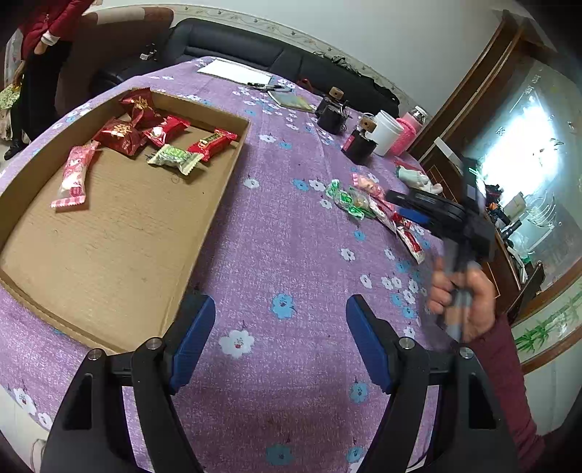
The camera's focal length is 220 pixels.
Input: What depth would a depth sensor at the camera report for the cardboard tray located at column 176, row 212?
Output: ~18.7 centimeters
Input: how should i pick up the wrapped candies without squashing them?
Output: pinch gently by the wrapper
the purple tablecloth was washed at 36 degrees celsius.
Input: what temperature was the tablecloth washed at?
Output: 36 degrees celsius
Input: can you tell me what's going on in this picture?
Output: a hand holds a black gripper device near some wrapped sweets on a purple flowery tablecloth, with a shallow brown box holding more sweets on the left and a dark sofa behind.
